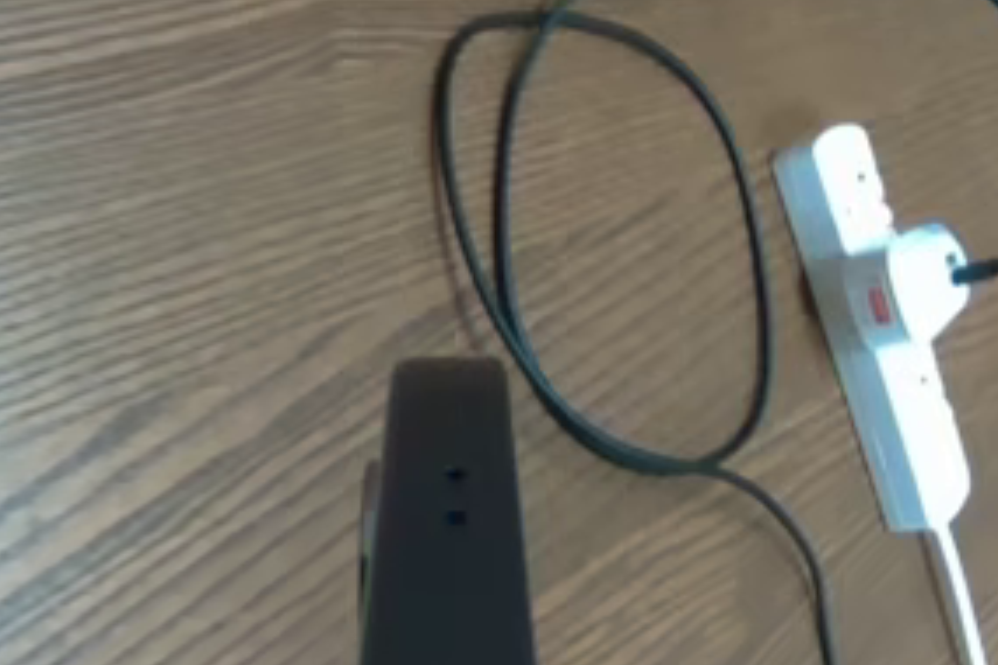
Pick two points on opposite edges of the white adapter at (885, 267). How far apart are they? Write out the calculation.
Actual span ≈ 20.4 cm
Endpoints: (841, 129), (961, 506)
Span in pixels = √((961 − 841)² + (506 − 129)²) = 396 px
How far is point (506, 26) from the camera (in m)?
0.439
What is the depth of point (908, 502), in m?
0.580
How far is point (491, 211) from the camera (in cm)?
42.3
